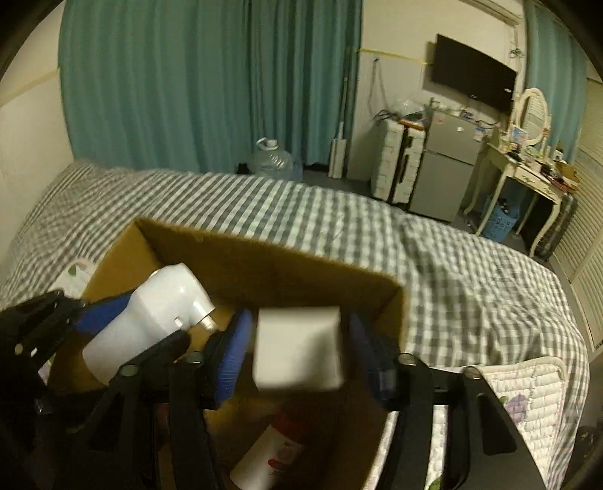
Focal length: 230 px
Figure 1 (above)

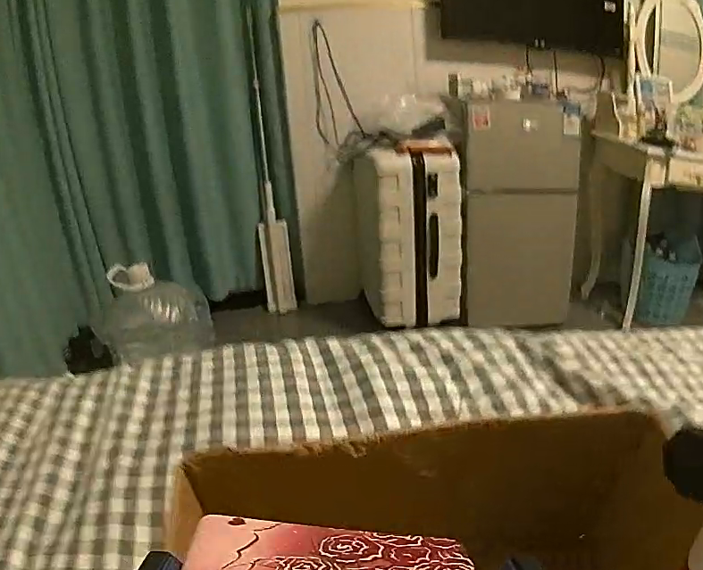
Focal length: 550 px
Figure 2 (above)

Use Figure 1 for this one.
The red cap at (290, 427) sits 0.14 m from the camera.
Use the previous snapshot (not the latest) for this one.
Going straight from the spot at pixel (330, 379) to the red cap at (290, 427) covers 0.07 m.
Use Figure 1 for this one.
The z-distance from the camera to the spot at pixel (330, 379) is 0.12 m.
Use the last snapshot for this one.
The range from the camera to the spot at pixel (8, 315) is 1.46 m.
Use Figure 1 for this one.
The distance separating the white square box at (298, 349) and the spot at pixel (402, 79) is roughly 1.93 m.
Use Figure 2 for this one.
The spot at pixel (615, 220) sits 1.94 m from the camera.
